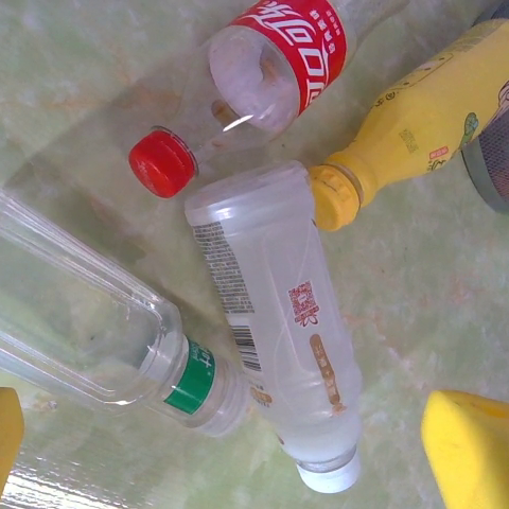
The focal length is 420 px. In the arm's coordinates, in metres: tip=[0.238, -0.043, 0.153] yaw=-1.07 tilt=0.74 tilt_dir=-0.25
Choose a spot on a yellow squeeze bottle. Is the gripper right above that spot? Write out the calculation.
Yellow squeeze bottle: at (439, 106)
Going straight down, the gripper lands at: (77, 310)
Offset right in the image ≈ 0.208 m
Offset up in the image ≈ 0.128 m
Image right, in the arm's axes = (cos(yaw), sin(yaw)) = (cos(-1.07), sin(-1.07)) = (0.480, -0.877)
Image up, in the arm's axes = (-sin(yaw), cos(yaw)) = (0.877, 0.480)
Move = offset right * image right + offset up * image up = 0.208 * (0.480, -0.877) + 0.128 * (0.877, 0.480) = (0.212, -0.121) m
New position = tip + move = (0.238, -0.043) + (0.212, -0.121) = (0.450, -0.164) m
Length of the move = sqrt(0.212^2 + (-0.121)^2) = 0.244 m
Lined up (within 0.02 m)? 0.244 >= 0.02, so no
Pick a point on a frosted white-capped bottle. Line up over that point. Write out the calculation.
Frosted white-capped bottle: at (285, 318)
Going straight down, the gripper lands at: (77, 310)
Offset right in the image ≈ 0.088 m
Offset up in the image ≈ -0.001 m
Image right, in the arm's axes = (cos(yaw), sin(yaw)) = (cos(-1.07), sin(-1.07)) = (0.480, -0.877)
Image up, in the arm's axes = (-sin(yaw), cos(yaw)) = (0.877, 0.480)
Move = offset right * image right + offset up * image up = 0.088 * (0.480, -0.877) + (-0.001) * (0.877, 0.480) = (0.041, -0.078) m
New position = tip + move = (0.238, -0.043) + (0.041, -0.078) = (0.279, -0.121) m
Length of the move = sqrt(0.041^2 + (-0.078)^2) = 0.088 m
Already lined up (within 0.02 m)? 0.088 >= 0.02, so no
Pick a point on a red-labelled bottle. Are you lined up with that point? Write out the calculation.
Red-labelled bottle: at (275, 58)
Going straight down, the gripper lands at: (77, 310)
Offset right in the image ≈ 0.077 m
Offset up in the image ≈ 0.126 m
Image right, in the arm's axes = (cos(yaw), sin(yaw)) = (cos(-1.07), sin(-1.07)) = (0.480, -0.877)
Image up, in the arm's axes = (-sin(yaw), cos(yaw)) = (0.877, 0.480)
Move = offset right * image right + offset up * image up = 0.077 * (0.480, -0.877) + 0.126 * (0.877, 0.480) = (0.147, -0.007) m
New position = tip + move = (0.238, -0.043) + (0.147, -0.007) = (0.385, -0.050) m
Length of the move = sqrt(0.147^2 + (-0.007)^2) = 0.147 m
Lined up (within 0.02 m)? 0.147 >= 0.02, so no
